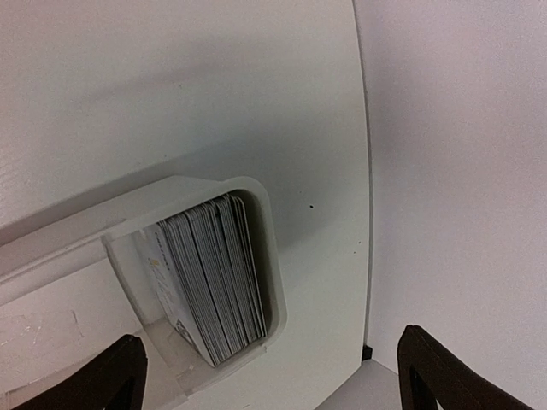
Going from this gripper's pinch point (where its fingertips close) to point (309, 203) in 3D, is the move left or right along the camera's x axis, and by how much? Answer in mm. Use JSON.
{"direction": "right", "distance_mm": 36}

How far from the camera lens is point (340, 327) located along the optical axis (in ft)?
1.090

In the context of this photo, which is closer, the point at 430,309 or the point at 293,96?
the point at 293,96

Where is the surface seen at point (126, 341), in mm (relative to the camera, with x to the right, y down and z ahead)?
(-46, 44, 82)

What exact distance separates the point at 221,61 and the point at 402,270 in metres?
0.312

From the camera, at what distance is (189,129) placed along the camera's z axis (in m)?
0.161

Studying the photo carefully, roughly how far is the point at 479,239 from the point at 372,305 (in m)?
0.203

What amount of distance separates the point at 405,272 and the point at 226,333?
276 mm

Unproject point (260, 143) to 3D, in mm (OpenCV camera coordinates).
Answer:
(-5, -42, 195)

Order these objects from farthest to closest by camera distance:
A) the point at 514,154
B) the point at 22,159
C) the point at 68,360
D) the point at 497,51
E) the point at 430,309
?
the point at 430,309, the point at 514,154, the point at 497,51, the point at 68,360, the point at 22,159

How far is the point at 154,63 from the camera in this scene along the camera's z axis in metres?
0.138

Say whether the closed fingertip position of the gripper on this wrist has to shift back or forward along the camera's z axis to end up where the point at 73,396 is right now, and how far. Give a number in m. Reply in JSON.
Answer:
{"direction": "back", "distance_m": 0.041}

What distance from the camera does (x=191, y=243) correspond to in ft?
0.369

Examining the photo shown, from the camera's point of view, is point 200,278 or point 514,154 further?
point 514,154

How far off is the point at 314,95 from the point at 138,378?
21.4cm

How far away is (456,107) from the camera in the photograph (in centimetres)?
21.3

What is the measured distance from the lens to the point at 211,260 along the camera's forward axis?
0.121 metres

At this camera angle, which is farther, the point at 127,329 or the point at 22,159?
the point at 127,329

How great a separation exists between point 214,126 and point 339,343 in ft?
1.021

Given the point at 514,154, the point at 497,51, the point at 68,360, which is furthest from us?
the point at 514,154

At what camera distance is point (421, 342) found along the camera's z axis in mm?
78

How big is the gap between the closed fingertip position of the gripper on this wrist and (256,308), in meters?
0.051

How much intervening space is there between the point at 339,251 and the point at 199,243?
0.657ft

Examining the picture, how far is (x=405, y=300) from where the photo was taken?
1.148 feet

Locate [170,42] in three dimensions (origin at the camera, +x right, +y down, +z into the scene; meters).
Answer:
(-0.053, -0.090, 0.139)

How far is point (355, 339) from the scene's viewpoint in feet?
1.219

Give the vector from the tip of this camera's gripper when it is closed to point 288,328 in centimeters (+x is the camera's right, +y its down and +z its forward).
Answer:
(2.1, 6.6, 17.2)
